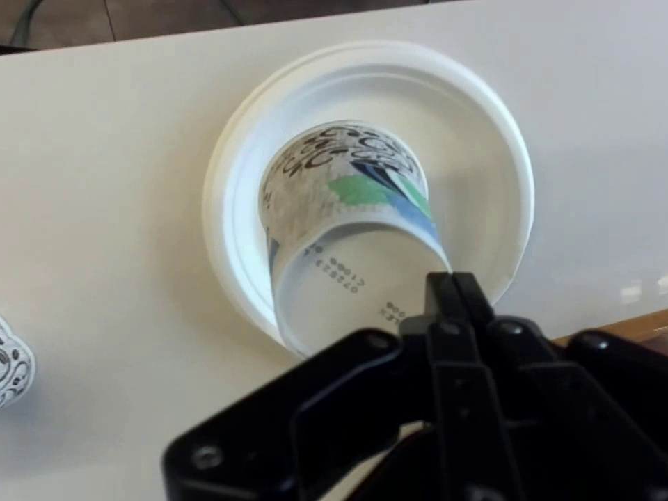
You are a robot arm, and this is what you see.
Operator: Report the depth value at the spot at pixel (x=60, y=473).
Options: 40.5 cm | 28.9 cm
Robot: 40.5 cm
Operator: For this image, determine the depth of the plate at (x=484, y=133).
Options: 33.7 cm | 21.5 cm | 13.7 cm | 8.8 cm
Robot: 33.7 cm
Operator: What's the extra depth of the spot at pixel (x=664, y=301) beyond the spot at pixel (x=296, y=123)?
Options: 3.4 cm | 7.1 cm
Robot: 7.1 cm
